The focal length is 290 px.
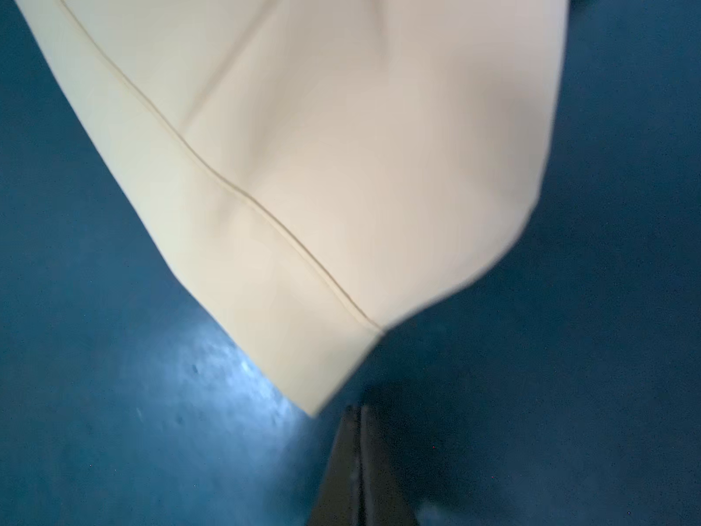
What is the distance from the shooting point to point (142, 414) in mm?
109

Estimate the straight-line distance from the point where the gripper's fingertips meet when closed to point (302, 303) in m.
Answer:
0.040

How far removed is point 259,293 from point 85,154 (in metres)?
0.084

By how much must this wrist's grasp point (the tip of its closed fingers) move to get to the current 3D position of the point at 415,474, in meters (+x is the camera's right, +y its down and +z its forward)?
(0.021, 0.018, 0.005)

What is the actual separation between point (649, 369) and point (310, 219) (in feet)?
0.394

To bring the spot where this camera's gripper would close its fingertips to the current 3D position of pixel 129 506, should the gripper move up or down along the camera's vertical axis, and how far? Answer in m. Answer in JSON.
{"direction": "down", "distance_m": 0.033}

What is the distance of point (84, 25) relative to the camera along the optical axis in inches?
4.34

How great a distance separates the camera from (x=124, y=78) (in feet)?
0.355

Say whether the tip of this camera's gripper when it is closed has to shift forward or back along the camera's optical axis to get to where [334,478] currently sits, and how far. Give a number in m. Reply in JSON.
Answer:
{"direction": "back", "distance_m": 0.030}

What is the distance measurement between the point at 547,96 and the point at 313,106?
0.257 ft

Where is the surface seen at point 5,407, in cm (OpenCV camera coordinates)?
(-12.8, 5.0, 11.4)

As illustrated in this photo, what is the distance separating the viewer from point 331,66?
9.7 cm

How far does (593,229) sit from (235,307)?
125 millimetres

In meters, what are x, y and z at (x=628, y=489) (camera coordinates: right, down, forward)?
(0.090, 0.068, 0.094)

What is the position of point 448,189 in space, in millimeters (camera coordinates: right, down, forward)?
(33, -23, 97)

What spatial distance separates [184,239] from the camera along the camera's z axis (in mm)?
107

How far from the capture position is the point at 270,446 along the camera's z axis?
4.12 inches

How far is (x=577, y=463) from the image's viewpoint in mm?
96

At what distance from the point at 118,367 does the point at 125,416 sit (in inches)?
0.66

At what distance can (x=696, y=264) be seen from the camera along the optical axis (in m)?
0.094

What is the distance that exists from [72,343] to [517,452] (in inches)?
6.35

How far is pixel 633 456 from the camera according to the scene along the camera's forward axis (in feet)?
0.310
